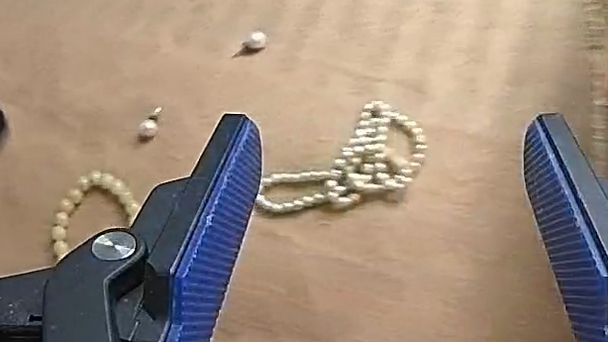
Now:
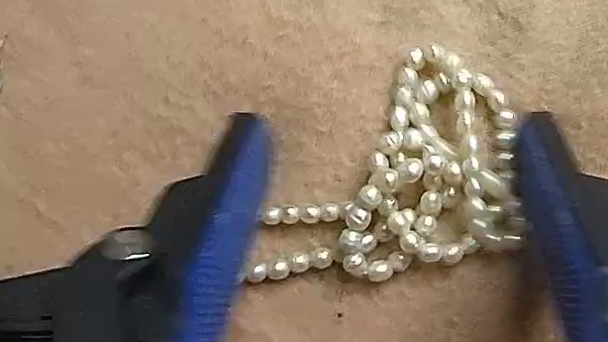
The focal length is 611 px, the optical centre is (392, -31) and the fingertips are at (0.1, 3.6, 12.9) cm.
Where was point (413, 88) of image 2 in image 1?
[367, 120]
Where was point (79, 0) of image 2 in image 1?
[203, 87]
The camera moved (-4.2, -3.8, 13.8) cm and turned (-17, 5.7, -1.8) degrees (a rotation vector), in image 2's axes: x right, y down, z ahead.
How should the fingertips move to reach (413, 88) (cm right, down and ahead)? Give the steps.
Same point in image 1: (367, 120)
Lens distortion: small
Without the rotation = (367, 120) rotated by (17, -5.7, 1.8) degrees = (305, -66)
Parallax in y = -66 - 88 = -154 px
Pixels from centre = -66 - (-31) = -35 px
Depth = (focal length * move down - pixels from centre * move ahead) / parallax = (611 * (-3.8) - (-35) * 13.8) / (-154) = (-2321.8 - (-483)) / (-154) = -1838.8 / (-154) = 11.9 cm
Right of the camera = (x - centre x) * depth / focal length = (413 - 392) * 11.9 / 611 = 0.4 cm
Down from the camera = (y - centre y) * depth / focal length = (88 - (-31)) * 11.9 / 611 = 2.3 cm
Offset = (right, down, depth) - fingertips = (0.4, 2.3, 11.9) - (0.1, 3.6, 12.9) = (0.3, -1.3, -1.0) cm
Between the fingers? maybe
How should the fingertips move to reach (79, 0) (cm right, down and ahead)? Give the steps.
Same point in image 1: (203, 87)
Lens distortion: large, but it has little effect on this depth
Without the rotation = (203, 87) rotated by (17, -5.7, 1.8) degrees = (135, -102)
Parallax in y = -102 - 0 = -102 px
Pixels from centre = -102 - (-31) = -71 px
Depth = (focal length * move down - pixels from centre * move ahead) / parallax = (611 * (-3.8) - (-71) * 13.8) / (-102) = (-2321.8 - (-979.8)) / (-102) = -1342 / (-102) = 13.2 cm
Right of the camera ~ -7.5 cm
Down from the camera ~ 0.7 cm
Offset = (right, down, depth) - fingertips = (-7.5, 0.7, 13.2) - (0.1, 3.6, 12.9) = (-7.6, -2.9, 0.3) cm
Between the fingers? no
